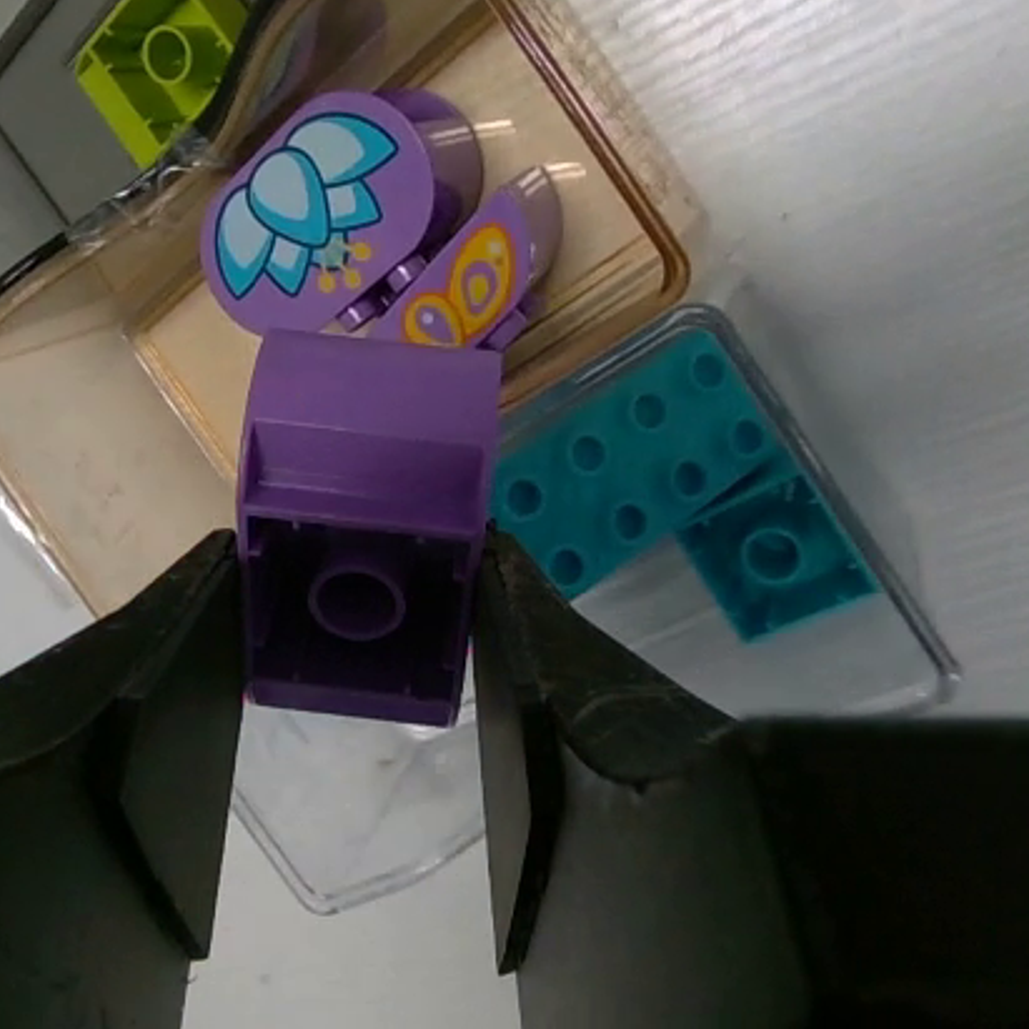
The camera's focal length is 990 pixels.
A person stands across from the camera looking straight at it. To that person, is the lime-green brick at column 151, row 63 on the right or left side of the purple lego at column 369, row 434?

Right

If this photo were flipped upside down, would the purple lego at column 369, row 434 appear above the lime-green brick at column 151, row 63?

Yes

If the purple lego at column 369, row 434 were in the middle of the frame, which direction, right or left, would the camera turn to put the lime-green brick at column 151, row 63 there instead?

Left

